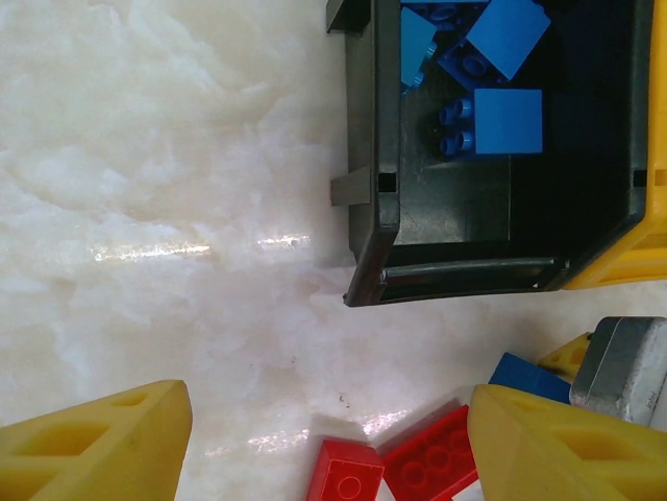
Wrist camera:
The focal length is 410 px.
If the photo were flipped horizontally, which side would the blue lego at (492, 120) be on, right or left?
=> left
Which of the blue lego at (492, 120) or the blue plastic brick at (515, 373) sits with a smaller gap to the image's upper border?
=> the blue lego
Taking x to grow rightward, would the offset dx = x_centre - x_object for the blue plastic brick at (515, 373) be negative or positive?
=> negative
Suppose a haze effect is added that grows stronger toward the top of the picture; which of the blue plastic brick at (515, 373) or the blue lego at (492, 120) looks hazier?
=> the blue lego
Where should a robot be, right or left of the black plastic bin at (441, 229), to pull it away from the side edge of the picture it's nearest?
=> left
